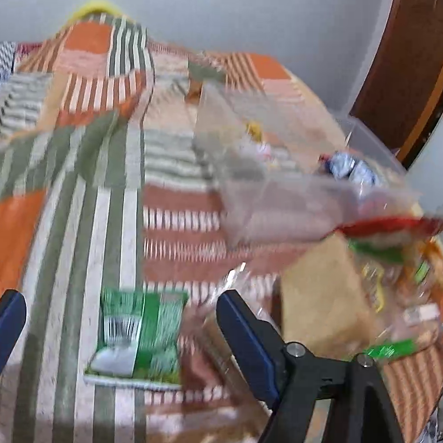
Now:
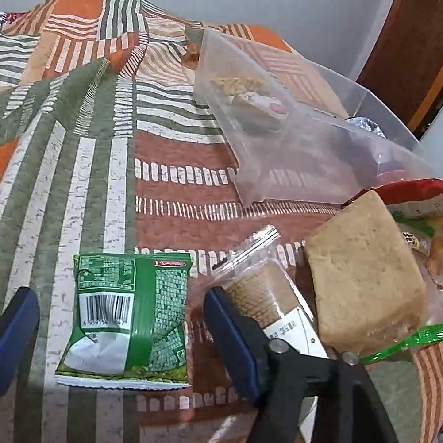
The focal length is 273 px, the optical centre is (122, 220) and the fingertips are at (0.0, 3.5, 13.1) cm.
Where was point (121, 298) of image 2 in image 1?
[133, 321]
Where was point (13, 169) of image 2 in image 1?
[46, 220]
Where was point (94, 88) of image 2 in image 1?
[108, 141]
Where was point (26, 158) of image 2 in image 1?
[57, 211]
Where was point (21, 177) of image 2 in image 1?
[54, 227]
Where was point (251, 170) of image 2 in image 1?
[239, 213]
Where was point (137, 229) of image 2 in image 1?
[145, 268]
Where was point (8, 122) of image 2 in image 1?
[34, 172]
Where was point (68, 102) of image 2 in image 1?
[87, 158]
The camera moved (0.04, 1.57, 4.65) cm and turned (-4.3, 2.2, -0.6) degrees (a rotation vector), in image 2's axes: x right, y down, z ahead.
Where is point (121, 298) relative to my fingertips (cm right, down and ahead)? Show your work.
In image 1: (133, 321)
Lens distortion: small
With the camera's turn undone = (133, 321) rotated by (4.3, -2.2, 0.6) degrees = (121, 298)
Disparity in x = 121 − 121 = 0 px, too small to triangulate
Depth by eye ≈ 10.4 cm
Right of the camera = (x − centre x) × depth / focal length = (121 − 122) × 10.4 / 273 = 0.0 cm
Down from the camera = (y − centre y) × depth / focal length = (298 − 220) × 10.4 / 273 = 3.0 cm
From the fingertips = (right, down, depth) − fingertips = (0.0, 3.0, 10.4) − (0.0, 3.5, 13.1) = (0.0, -0.5, -2.7) cm
Between the fingers? maybe
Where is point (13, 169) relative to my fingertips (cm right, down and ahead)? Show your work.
In image 1: (46, 220)
Lens distortion: too large to triangulate
Depth by eye ≈ 15.2 cm
Right of the camera ≈ -6.5 cm
Down from the camera ≈ -3.0 cm
From the fingertips = (right, down, depth) − fingertips = (-6.5, -3.0, 15.2) − (0.0, 3.5, 13.1) = (-6.5, -6.5, 2.1) cm
Between the fingers? no
